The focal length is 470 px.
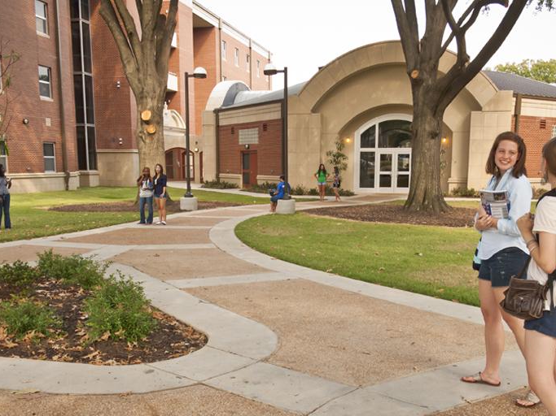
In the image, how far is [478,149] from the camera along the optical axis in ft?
77.9

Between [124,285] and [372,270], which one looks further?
[372,270]

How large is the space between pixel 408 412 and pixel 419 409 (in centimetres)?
11

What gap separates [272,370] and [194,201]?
556 inches

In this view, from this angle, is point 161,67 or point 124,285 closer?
point 124,285

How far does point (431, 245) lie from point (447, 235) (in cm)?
179

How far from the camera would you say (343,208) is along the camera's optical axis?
1799 centimetres

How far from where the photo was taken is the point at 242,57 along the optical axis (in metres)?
54.2

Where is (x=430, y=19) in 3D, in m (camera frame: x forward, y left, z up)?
(15.19, -5.00, 6.19)

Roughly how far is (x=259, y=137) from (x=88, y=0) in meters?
16.1

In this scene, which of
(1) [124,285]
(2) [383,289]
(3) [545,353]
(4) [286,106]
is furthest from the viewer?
(4) [286,106]

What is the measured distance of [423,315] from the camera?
5469 millimetres

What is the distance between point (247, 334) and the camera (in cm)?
484

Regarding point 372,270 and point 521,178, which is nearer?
point 521,178

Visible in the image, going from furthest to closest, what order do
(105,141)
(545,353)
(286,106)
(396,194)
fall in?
(105,141) > (396,194) > (286,106) > (545,353)

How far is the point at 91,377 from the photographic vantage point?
3.76 meters

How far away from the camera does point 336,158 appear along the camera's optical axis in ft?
83.7

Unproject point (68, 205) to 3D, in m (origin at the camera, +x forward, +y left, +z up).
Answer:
(18.73, 8.14, 0.08)

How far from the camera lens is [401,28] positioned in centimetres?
1555

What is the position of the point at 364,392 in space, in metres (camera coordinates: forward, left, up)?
(3.52, -0.65, -1.40)

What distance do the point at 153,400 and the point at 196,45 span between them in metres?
47.9

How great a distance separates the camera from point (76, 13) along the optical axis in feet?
106

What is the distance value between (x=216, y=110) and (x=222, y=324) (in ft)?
93.1
